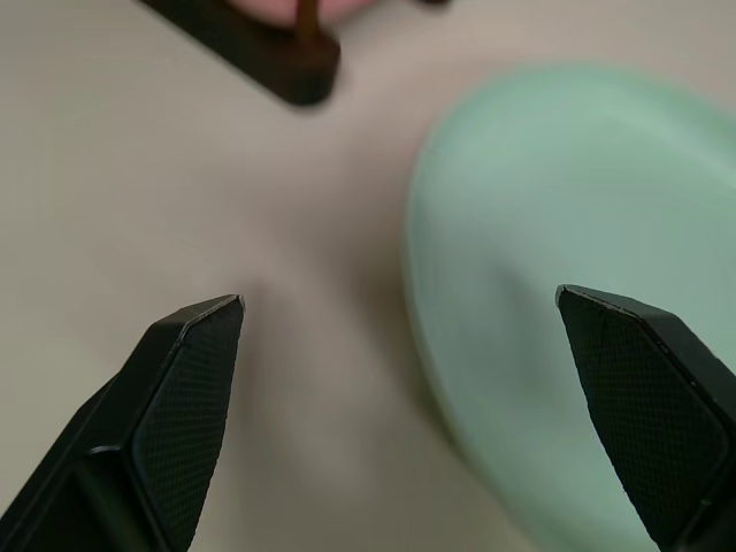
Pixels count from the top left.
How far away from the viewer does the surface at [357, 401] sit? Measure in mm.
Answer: 120
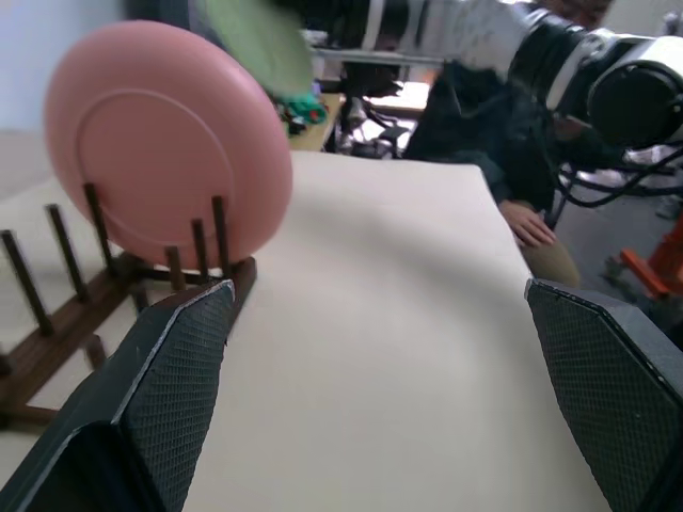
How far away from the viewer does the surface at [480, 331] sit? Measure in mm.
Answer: 335
